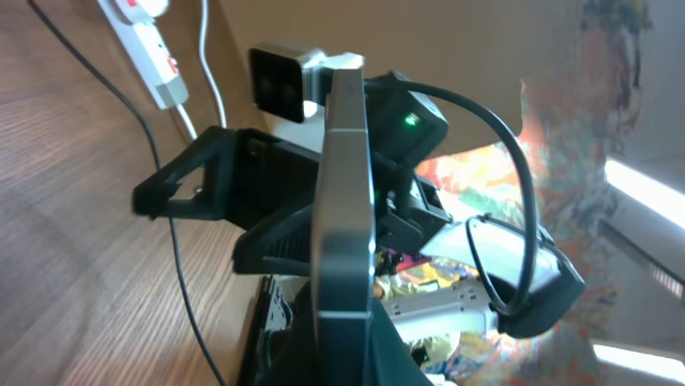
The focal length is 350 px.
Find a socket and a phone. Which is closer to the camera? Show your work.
Socket: at (151, 48), depth ≈ 40.7 cm
Phone: at (345, 204), depth ≈ 5.9 cm
Comparison: 5.9 < 40.7
Closer: phone
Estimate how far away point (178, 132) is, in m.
0.47
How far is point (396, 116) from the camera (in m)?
0.27
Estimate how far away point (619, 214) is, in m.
2.78
